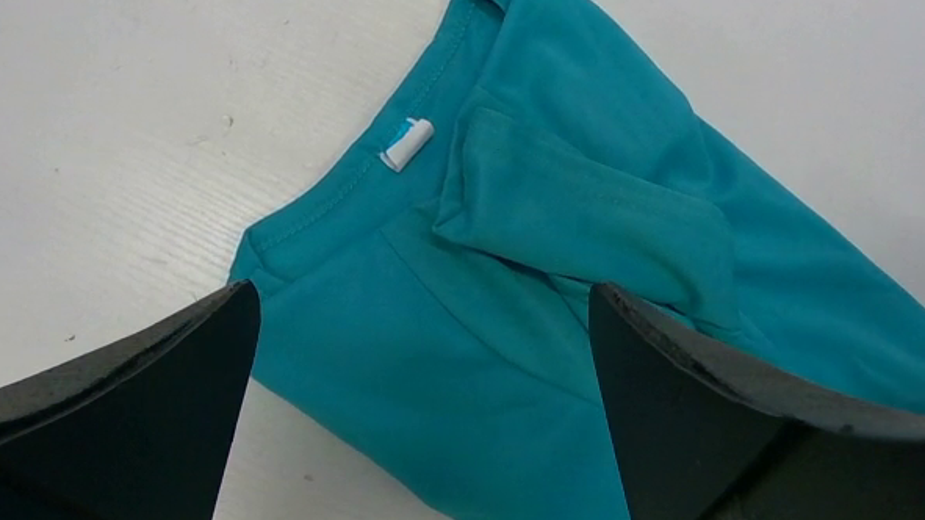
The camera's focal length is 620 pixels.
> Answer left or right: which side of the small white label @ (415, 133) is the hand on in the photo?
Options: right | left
right
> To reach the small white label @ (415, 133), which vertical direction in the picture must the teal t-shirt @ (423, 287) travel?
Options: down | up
up
